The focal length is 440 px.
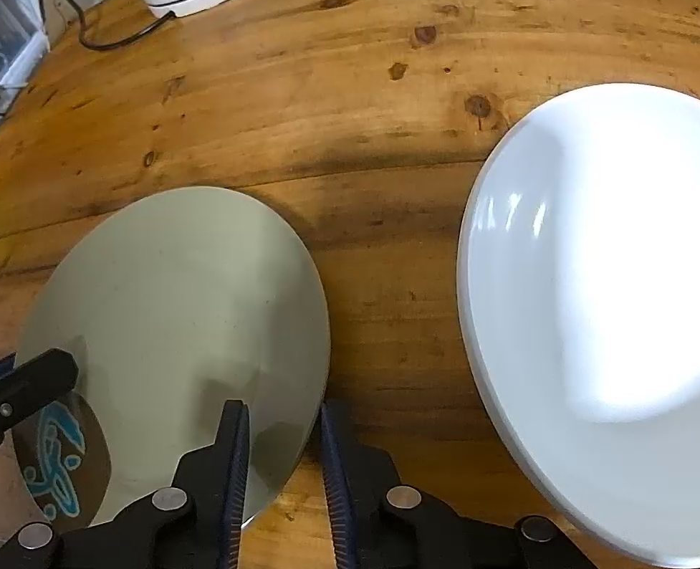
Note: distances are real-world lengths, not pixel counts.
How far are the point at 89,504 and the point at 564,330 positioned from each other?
0.538 ft

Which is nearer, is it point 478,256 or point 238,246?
point 478,256

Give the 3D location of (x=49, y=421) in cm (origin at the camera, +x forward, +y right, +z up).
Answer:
(14.3, -12.1, -5.6)

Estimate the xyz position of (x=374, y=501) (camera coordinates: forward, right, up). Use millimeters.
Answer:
(78, 6, -42)

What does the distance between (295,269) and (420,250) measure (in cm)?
4.5

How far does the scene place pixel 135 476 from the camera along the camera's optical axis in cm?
13.4

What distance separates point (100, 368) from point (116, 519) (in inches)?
4.44

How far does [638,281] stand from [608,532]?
65 mm

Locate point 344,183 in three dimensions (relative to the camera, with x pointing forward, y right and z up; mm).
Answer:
(179, -1, 42)

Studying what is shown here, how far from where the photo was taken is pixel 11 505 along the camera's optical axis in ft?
0.49

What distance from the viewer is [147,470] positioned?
0.441 feet

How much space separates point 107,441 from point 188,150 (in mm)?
152

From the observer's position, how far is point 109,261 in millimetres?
172

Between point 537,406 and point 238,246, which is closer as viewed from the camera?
point 537,406

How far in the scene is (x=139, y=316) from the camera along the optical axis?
0.16 meters

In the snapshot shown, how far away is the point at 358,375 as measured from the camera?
0.470 feet

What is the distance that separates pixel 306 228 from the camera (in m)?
0.17

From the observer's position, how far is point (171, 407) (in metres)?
0.14

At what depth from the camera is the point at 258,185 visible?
0.623ft

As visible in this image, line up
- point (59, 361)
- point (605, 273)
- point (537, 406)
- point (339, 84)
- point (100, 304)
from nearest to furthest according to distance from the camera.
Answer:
point (537, 406)
point (605, 273)
point (59, 361)
point (100, 304)
point (339, 84)

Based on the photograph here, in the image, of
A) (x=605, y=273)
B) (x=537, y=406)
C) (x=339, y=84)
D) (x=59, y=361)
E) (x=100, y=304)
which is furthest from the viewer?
(x=339, y=84)

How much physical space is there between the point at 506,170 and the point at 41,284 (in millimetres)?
238

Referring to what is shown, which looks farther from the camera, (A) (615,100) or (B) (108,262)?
(B) (108,262)
